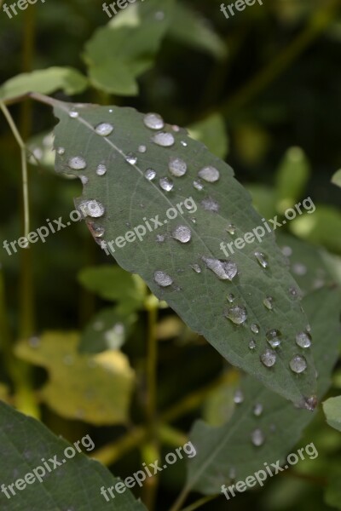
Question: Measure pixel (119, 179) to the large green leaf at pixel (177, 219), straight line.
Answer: Roughly 1.6 cm

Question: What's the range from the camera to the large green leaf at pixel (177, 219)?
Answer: Roughly 22.1 cm

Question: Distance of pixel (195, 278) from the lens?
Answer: Roughly 21.4 cm

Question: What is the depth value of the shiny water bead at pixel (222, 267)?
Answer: Roughly 21.6 cm

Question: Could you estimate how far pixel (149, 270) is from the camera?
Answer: Roughly 21.4 cm

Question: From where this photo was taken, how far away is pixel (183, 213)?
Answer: Roughly 22.3 cm

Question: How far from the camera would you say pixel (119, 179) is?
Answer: Roughly 22.8 cm

